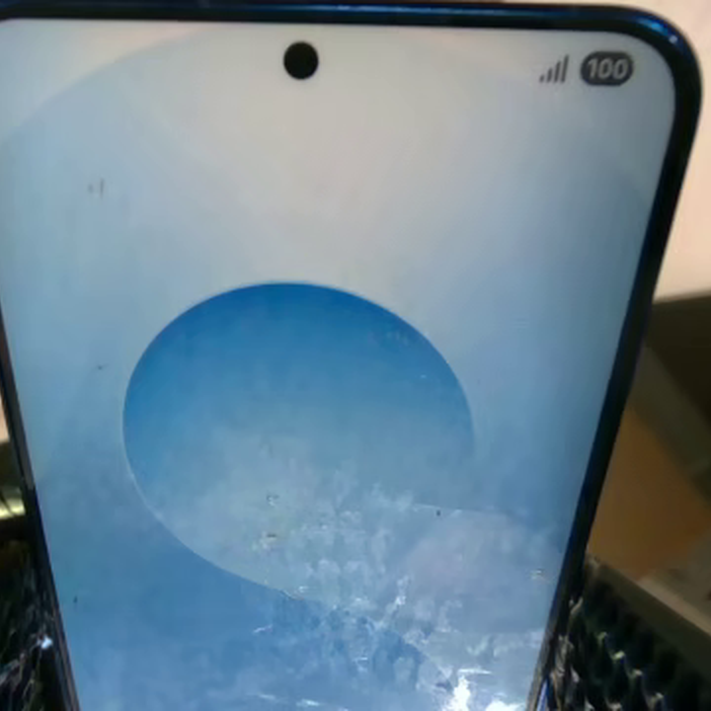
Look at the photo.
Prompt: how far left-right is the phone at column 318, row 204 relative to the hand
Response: Right by 0.2 cm.

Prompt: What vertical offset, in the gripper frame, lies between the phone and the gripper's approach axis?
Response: Up by 5.8 cm.

